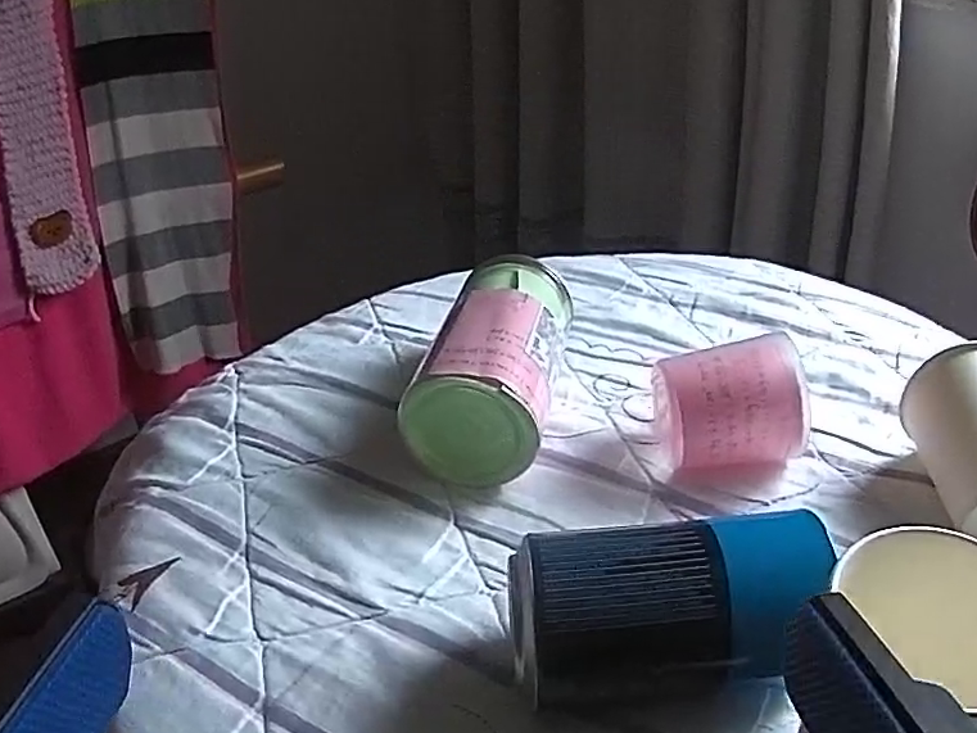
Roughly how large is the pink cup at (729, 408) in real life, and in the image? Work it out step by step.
Physical size ≈ 5.7 cm
Opposite edges: (724, 345), (735, 466)
Size in pixels = √((735 − 724)² + (466 − 345)²) = 121 px
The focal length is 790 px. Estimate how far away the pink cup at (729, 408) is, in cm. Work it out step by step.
Depth = focal length × physical size / size in pixels = 790 × 5.7 / 121 = 37.2 cm
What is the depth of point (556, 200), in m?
1.290
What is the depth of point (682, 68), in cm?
102.3
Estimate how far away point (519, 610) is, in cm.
25.2
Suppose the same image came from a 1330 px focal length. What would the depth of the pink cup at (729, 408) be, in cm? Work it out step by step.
Depth = focal length × physical size / size in pixels = 1330 × 5.7 / 121 = 62.7 cm
